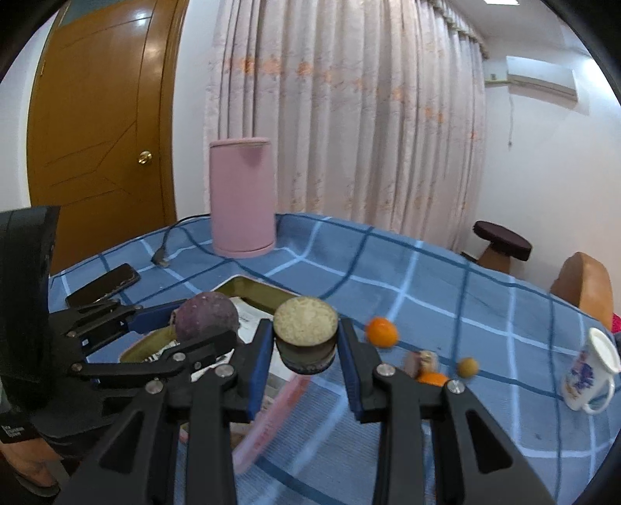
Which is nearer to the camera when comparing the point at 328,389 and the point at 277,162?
the point at 328,389

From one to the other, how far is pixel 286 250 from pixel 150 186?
86.6 cm

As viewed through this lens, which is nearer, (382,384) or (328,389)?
(382,384)

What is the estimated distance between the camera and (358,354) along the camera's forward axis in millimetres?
88

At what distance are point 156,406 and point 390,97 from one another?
1.557m

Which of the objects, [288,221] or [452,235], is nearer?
[288,221]

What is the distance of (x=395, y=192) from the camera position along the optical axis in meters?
1.422

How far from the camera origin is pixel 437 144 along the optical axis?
144.9 centimetres

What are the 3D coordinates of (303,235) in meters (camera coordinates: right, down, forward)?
(0.001, -0.065, 0.504)

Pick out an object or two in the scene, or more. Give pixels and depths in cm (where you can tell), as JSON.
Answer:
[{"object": "small yellowish fruit", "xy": [467, 366], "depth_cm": 21.4}, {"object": "tablecloth", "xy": [427, 295], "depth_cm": 35.6}, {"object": "mug", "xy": [592, 375]}]

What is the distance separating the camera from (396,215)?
151.0 centimetres

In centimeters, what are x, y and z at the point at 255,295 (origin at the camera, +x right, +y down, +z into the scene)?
(-6.6, 4.0, 32.3)

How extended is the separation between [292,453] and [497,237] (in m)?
2.076

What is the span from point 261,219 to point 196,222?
215 millimetres

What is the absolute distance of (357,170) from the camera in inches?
50.34

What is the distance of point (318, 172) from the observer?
1177mm

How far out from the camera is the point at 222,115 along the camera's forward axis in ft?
2.664

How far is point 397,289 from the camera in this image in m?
0.369
